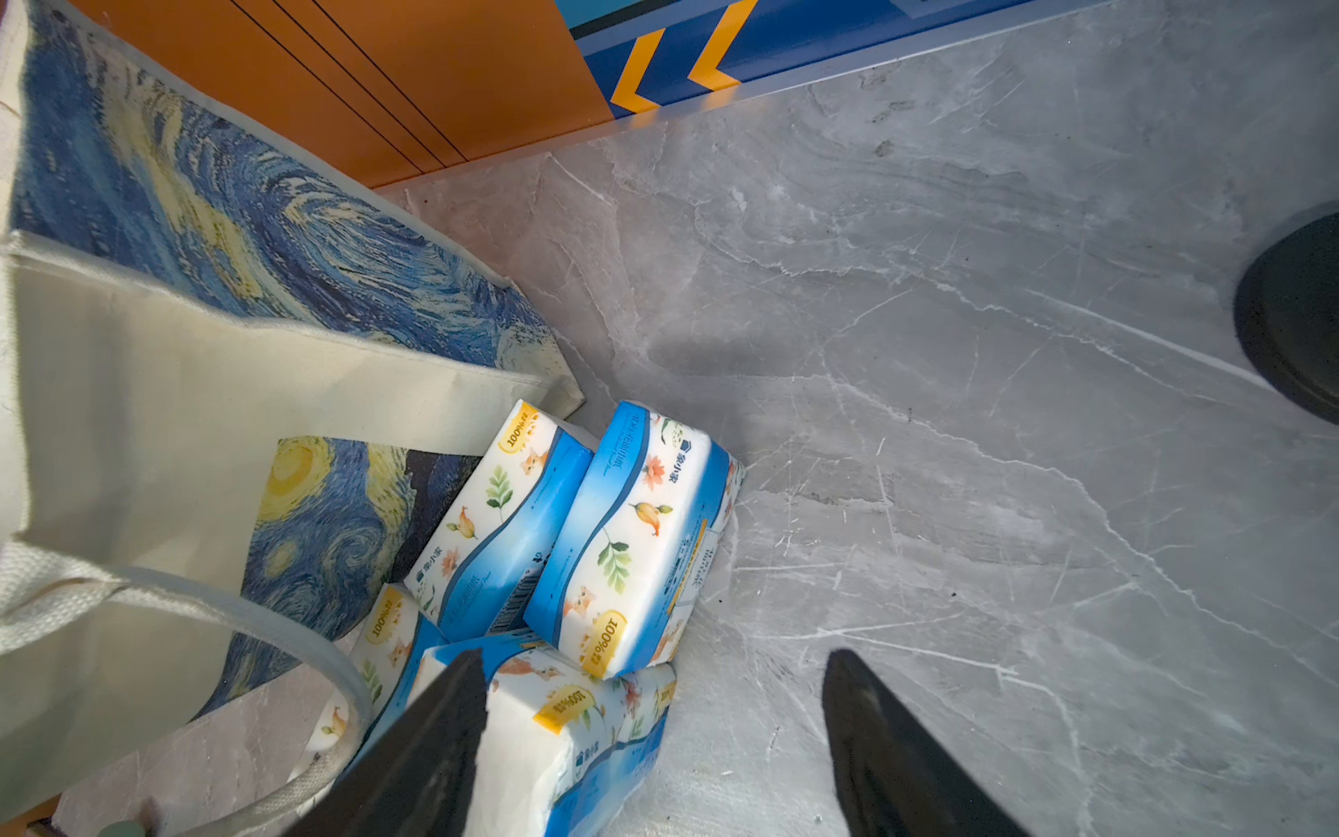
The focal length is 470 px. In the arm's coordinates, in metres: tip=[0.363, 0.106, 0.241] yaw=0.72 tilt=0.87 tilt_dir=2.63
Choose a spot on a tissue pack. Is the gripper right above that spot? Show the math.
Tissue pack: at (634, 550)
Spot straight below the gripper: (792, 615)
Gap right in the picture: about -0.069 m
Gap up in the picture: about 0.034 m
Picture right, in the arm's axes = (cos(yaw), sin(yaw)) = (cos(0.72), sin(0.72)) = (0.752, 0.659)
Picture up, in the arm's axes = (-sin(yaw), cos(yaw)) = (-0.659, 0.752)
Move = gap right * picture right + gap up * picture up = -0.069 * (0.752, 0.659) + 0.034 * (-0.659, 0.752) = (-0.074, -0.020) m
Goal = tip + move = (0.363, 0.106) + (-0.074, -0.020) = (0.289, 0.086) m
Length of the move = sqrt((-0.074)^2 + (-0.020)^2) = 0.077 m
Lined up (within 0.02 m)? 0.077 >= 0.02, so no
